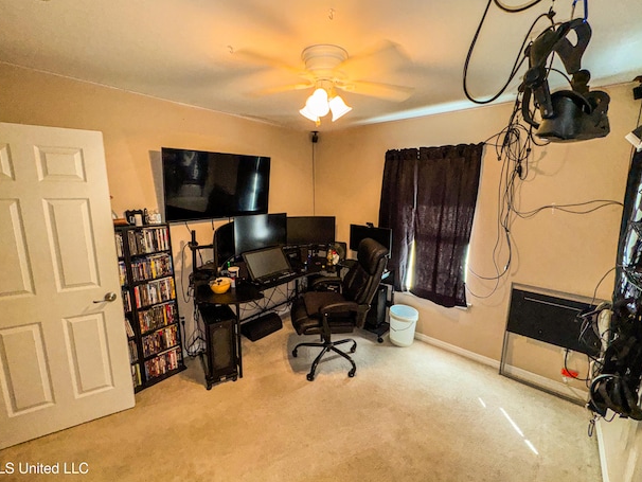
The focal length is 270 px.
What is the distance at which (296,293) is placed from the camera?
3794 mm

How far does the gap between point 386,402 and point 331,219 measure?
2070 mm

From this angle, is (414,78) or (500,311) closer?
(414,78)

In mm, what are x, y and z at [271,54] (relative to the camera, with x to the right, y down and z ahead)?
(-283, -1078, 1565)

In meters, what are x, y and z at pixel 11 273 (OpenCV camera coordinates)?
(-1.89, 0.20, 1.69)

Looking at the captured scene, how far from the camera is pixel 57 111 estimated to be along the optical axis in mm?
1942

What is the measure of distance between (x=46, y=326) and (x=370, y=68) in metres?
2.68

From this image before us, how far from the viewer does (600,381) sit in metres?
1.44

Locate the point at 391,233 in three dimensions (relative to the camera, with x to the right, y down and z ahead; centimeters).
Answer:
(78, -9, 302)

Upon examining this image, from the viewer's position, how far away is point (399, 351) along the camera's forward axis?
2895 millimetres

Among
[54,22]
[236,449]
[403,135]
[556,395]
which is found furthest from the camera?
[403,135]

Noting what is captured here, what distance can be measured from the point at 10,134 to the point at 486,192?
11.5 ft

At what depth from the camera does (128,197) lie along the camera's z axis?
7.65ft

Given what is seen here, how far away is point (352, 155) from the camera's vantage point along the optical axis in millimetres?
3451

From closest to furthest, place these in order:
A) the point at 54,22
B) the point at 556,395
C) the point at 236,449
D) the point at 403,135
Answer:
the point at 54,22 < the point at 236,449 < the point at 556,395 < the point at 403,135

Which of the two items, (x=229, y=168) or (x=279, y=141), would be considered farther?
(x=279, y=141)

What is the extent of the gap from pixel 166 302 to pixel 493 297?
3.00 metres

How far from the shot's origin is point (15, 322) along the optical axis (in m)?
1.73

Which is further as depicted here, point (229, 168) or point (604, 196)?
point (229, 168)

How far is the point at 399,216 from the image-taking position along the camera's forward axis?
9.91 ft

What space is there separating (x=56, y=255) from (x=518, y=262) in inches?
140

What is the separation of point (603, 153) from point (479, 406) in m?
2.13

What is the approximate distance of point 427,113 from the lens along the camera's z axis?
276cm
